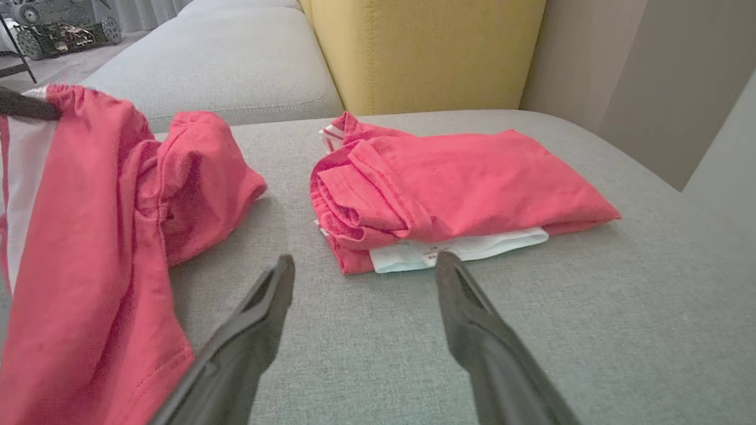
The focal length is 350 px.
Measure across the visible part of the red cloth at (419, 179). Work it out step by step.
Physical span ≈ 21.0 cm
Edges: (311, 201), (552, 154)
Span in pixels = √((552 - 311)² + (201 - 154)²) = 246 px
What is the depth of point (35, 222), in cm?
19.3
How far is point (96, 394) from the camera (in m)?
0.172
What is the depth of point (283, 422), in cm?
17.5
